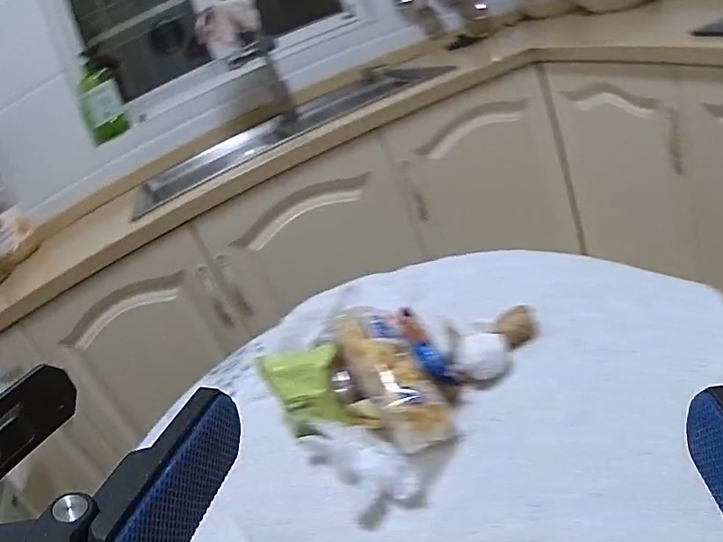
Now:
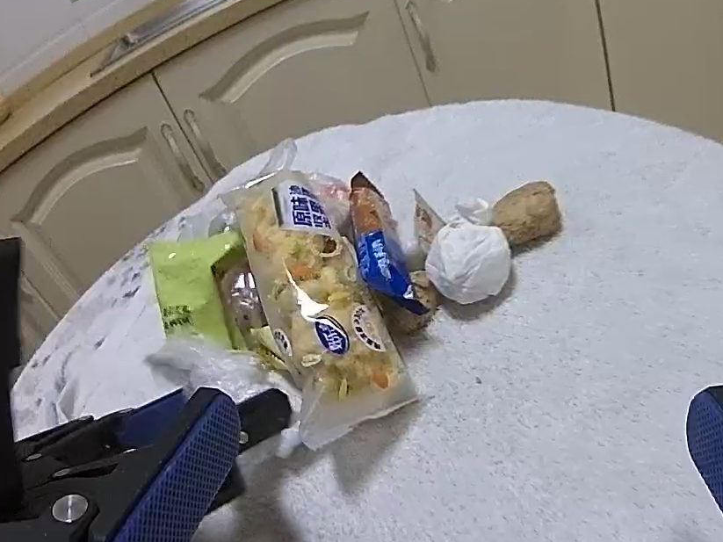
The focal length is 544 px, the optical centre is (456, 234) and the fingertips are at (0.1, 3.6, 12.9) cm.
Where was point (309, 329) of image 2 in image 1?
[396, 395]
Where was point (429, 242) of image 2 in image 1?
[455, 345]
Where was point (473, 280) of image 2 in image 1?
[485, 365]
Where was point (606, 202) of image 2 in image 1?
[565, 313]
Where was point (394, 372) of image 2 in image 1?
[446, 416]
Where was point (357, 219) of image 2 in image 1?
[410, 334]
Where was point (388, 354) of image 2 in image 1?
[443, 406]
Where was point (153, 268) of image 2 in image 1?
[264, 374]
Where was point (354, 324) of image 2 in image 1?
[423, 389]
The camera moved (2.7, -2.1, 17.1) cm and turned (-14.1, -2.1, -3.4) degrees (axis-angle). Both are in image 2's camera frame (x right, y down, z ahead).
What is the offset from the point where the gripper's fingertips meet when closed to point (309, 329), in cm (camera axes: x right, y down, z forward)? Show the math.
In image 1: (396, 395)
Lens distortion: small
Without the rotation = (396, 395) rotated by (14.1, 2.1, 3.4) degrees = (413, 253)
Shift in x = 413 - 309 = 104 px
Pixels from centre = 413 - 456 = -43 px
Depth = (focal length × move right - pixels from centre × move ahead) / shift = (544 × 2.7 - (-43) × 17.1) / 104 = (1468.8 - (-735.3)) / 104 = 2204.1 / 104 = 21.2 cm
Right of the camera ≈ -6.0 cm
Down from the camera ≈ 3.8 cm
Offset = (right, down, depth) - fingertips = (-6.0, 3.8, 21.2) - (0.1, 3.6, 12.9) = (-6.1, 0.2, 8.3) cm
If I closed now, would that point be between the fingertips? no
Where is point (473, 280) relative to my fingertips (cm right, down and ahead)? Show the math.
In image 1: (485, 365)
Lens distortion: too large to triangulate
Depth ≈ 24.0 cm
Right of the camera = (x - centre x) × depth / focal length = (473 - 456) × 24.0 / 544 = 0.8 cm
Down from the camera = (y - centre y) × depth / focal length = (280 - 234) × 24.0 / 544 = 2.0 cm
Offset = (right, down, depth) - fingertips = (0.8, 2.0, 24.0) - (0.1, 3.6, 12.9) = (0.7, -1.6, 11.1) cm
If I closed now, would that point be between the fingertips? no
